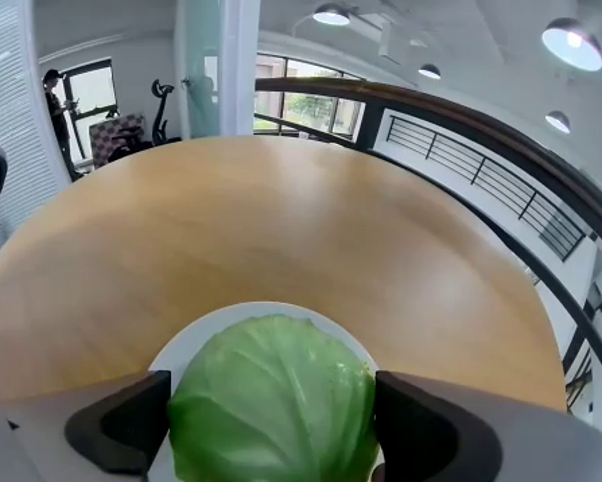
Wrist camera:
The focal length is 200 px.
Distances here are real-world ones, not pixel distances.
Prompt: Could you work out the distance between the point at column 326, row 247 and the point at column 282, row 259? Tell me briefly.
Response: 5.5 centimeters

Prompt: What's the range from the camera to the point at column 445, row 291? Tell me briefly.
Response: It's about 20.4 centimeters away.

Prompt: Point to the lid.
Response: No lid in view, so I can't say.

